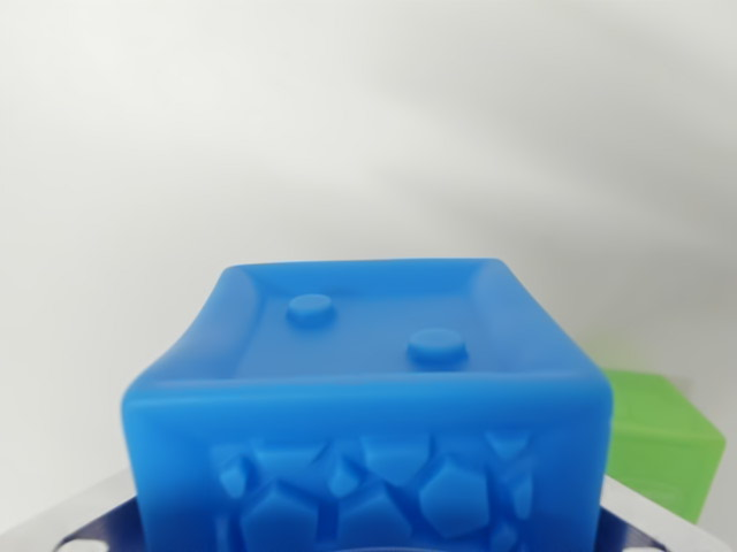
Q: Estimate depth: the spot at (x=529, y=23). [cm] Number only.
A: 22.8
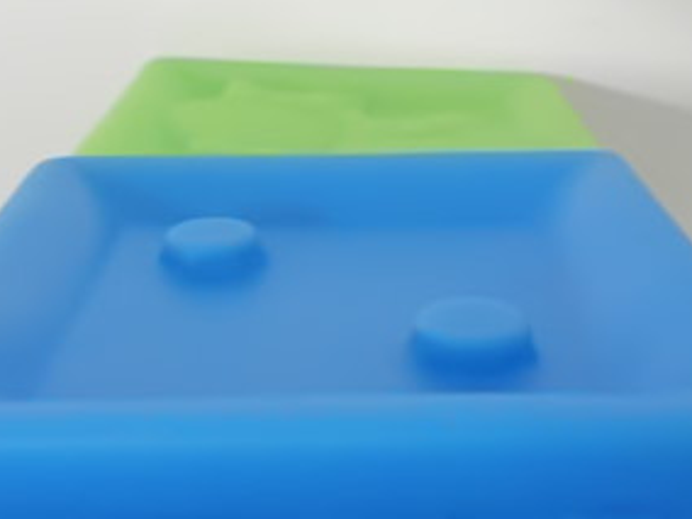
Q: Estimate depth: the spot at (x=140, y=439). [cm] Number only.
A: 6.7
